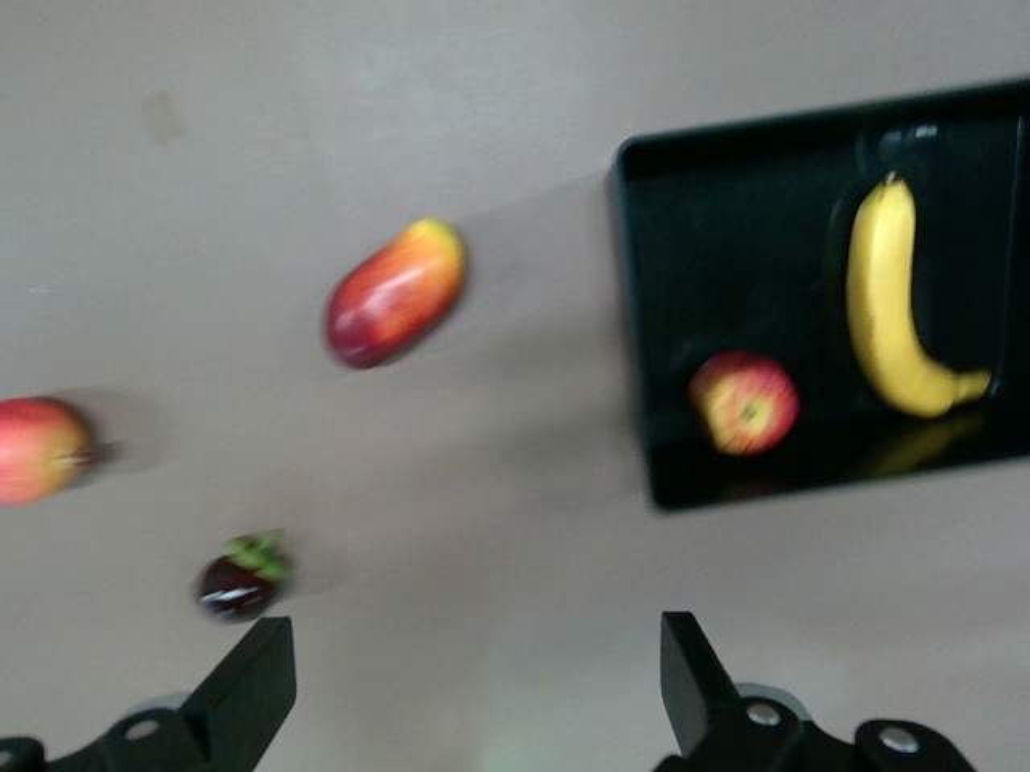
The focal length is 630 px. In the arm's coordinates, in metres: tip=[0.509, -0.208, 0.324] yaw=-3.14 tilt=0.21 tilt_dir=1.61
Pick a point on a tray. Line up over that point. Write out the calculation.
Tray: at (725, 242)
Going straight down, the gripper lands at: (502, 345)
Error right in the picture ≈ 0.168 m
Error up in the picture ≈ 0.076 m
Picture right, in the arm's axes = (cos(yaw), sin(yaw)) = (cos(-3.14), sin(-3.14)) = (-1.000, -0.002)
Picture up, in the arm's axes = (-sin(yaw), cos(yaw)) = (0.002, -1.000)
Move = error right × picture right + error up × picture up = 0.168 × (-1.000, -0.002) + 0.076 × (0.002, -1.000) = (-0.168, -0.076) m
Goal = tip + move = (0.509, -0.208) + (-0.168, -0.076) = (0.341, -0.284) m
Length of the move = √((-0.168)² + (-0.076)²) = 0.184 m
Lined up already (within 0.02 m)? 0.184 ≥ 0.02, so no
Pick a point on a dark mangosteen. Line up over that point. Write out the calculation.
Dark mangosteen: at (240, 579)
Going straight down, the gripper lands at: (502, 345)
Error right in the picture ≈ -0.209 m
Error up in the picture ≈ -0.174 m
Picture right, in the arm's axes = (cos(yaw), sin(yaw)) = (cos(-3.14), sin(-3.14)) = (-1.000, -0.002)
Picture up, in the arm's axes = (-sin(yaw), cos(yaw)) = (0.002, -1.000)
Move = error right × picture right + error up × picture up = -0.209 × (-1.000, -0.002) + (-0.174) × (0.002, -1.000) = (0.209, 0.174) m
Goal = tip + move = (0.509, -0.208) + (0.209, 0.174) = (0.718, -0.034) m
Length of the move = √(0.209² + 0.174²) = 0.272 m
Lined up already (within 0.02 m)? 0.272 ≥ 0.02, so no
